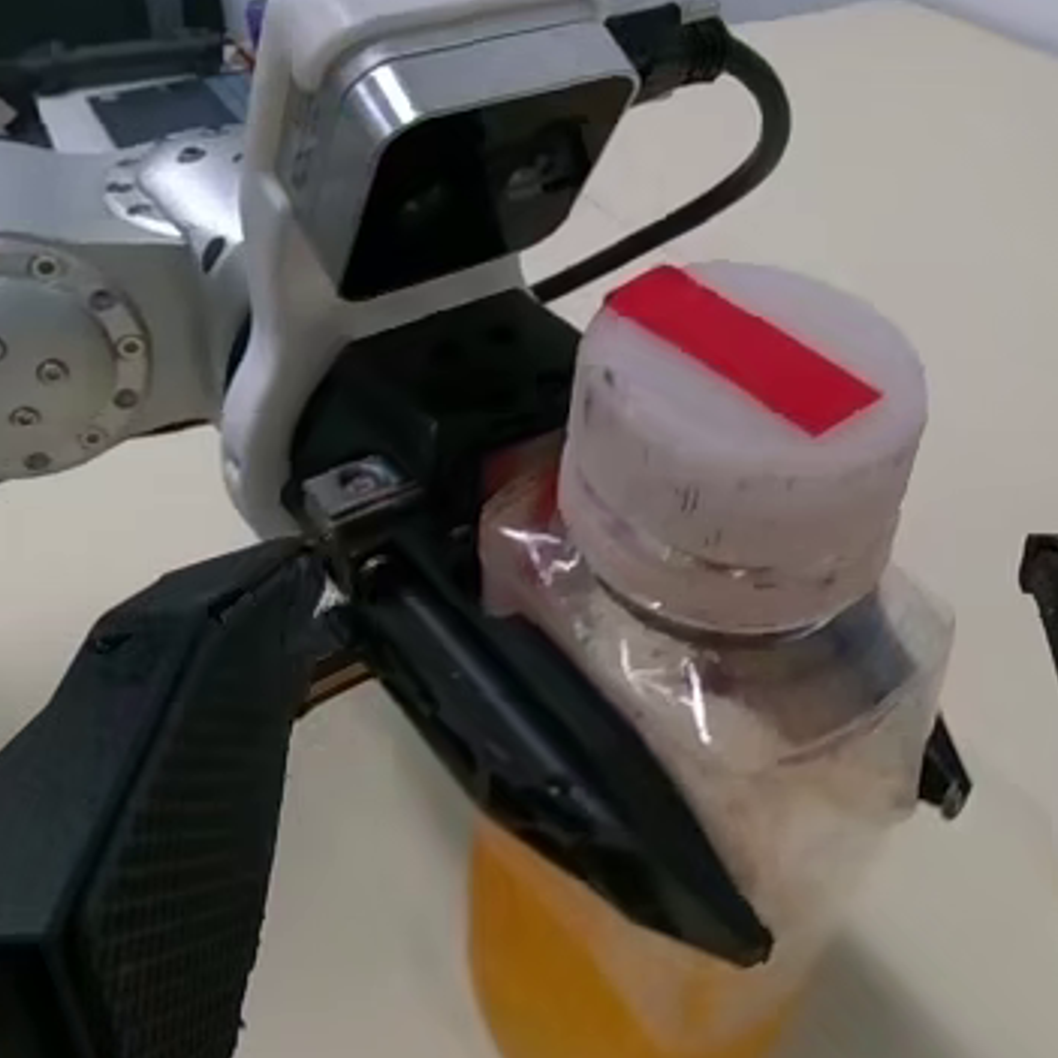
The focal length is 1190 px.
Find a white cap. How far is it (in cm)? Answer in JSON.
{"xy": [733, 507], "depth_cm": 12.3}
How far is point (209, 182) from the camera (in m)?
0.242
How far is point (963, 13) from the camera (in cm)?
87.0
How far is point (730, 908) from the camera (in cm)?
13.4
